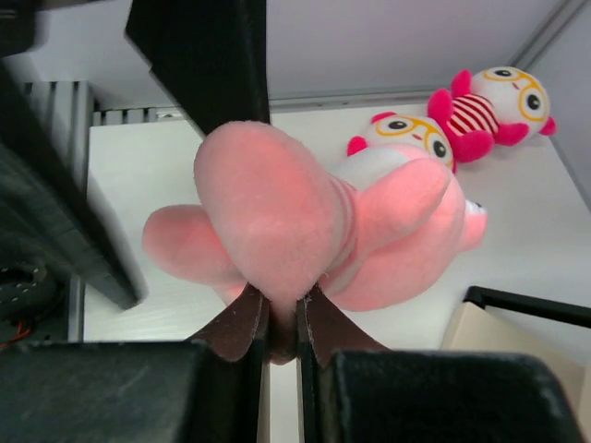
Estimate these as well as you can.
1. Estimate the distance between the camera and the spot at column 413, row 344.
42.4 centimeters
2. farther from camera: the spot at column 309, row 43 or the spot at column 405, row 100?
the spot at column 405, row 100
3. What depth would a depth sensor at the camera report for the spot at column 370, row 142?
47.3 centimeters
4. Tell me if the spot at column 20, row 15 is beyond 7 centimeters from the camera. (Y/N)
Y
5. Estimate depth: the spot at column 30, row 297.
33.7 centimeters
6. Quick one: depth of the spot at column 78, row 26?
44.1 centimeters
